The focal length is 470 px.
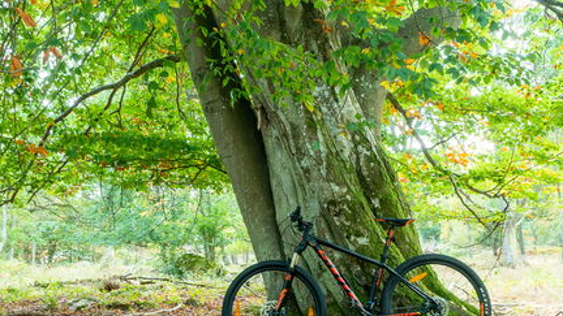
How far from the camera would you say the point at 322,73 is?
324 cm

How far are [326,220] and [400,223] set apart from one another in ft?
1.95

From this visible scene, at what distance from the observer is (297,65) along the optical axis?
344 cm

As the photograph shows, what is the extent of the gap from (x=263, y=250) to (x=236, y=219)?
13128 mm

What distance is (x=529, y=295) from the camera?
33.7 feet

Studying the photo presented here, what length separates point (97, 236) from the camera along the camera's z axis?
17.1 m

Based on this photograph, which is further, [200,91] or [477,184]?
[477,184]

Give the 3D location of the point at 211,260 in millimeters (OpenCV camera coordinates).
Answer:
(-2184, 3233, 14565)

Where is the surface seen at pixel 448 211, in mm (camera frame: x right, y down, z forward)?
(3384, 1082, 9384)

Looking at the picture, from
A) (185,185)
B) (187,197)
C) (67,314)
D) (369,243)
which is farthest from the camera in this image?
(187,197)

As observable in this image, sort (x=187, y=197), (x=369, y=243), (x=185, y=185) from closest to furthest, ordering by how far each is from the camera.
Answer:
(x=369, y=243), (x=185, y=185), (x=187, y=197)

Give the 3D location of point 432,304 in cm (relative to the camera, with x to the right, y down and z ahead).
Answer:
(117, 114, 356)

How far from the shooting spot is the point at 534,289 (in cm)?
1121

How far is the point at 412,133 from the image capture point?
16.8 feet

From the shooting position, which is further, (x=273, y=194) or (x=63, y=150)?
(x=63, y=150)

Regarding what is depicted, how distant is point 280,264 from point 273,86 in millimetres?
1495

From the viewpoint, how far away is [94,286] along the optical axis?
9.31m

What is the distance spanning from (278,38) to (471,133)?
4266mm

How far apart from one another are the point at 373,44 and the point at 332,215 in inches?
66.5

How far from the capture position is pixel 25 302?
7.84 meters

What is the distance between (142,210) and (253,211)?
11.4 meters

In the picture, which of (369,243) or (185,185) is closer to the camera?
(369,243)

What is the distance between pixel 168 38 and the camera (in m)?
6.20
